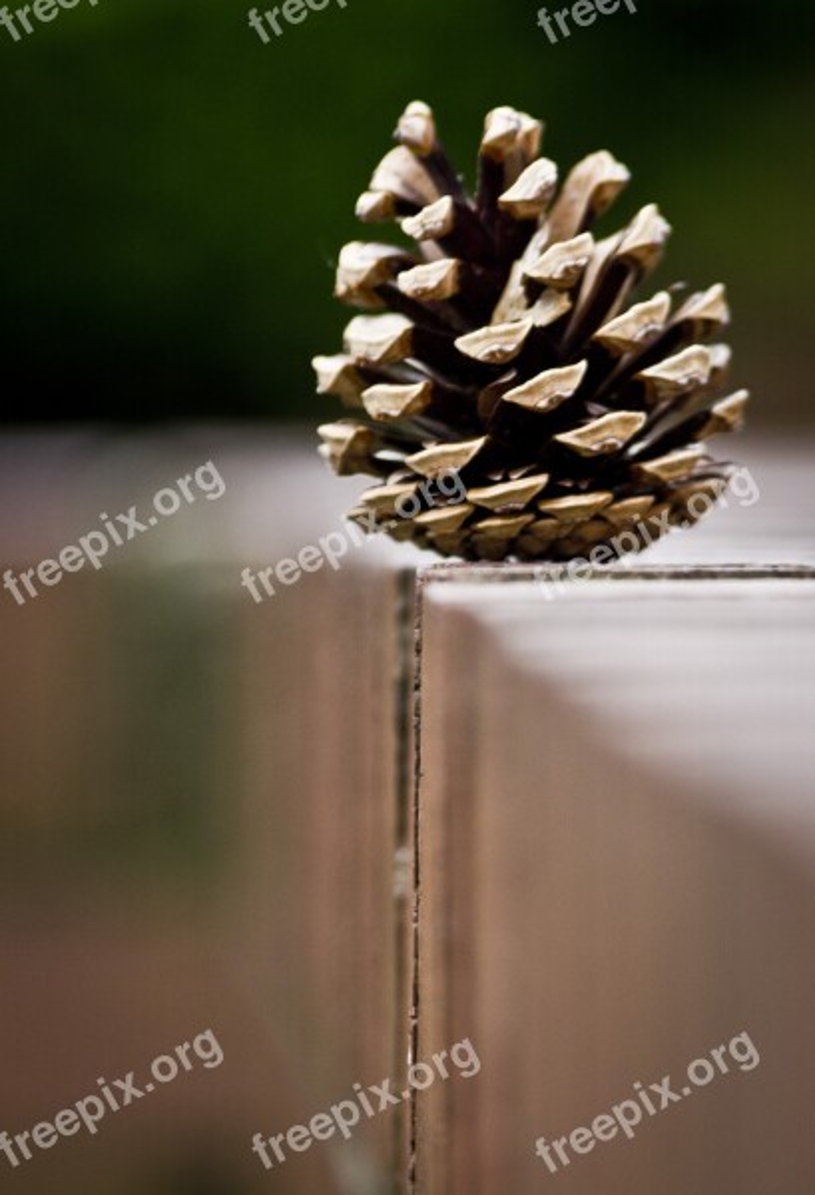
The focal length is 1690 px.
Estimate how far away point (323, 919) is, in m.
0.235
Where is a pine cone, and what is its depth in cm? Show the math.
Position in the image: (523, 359)
Endpoints: (399, 124), (630, 546)
Apparent size = √((630 − 399)² + (546 − 124)²) = 481 px
Actual size ≈ 6.4 cm
Distance from the camera = focal length × actual size ÷ apparent size = 1690 × 6.4 ÷ 481 = 22.5 cm
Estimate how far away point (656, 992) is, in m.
0.198
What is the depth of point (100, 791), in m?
0.248
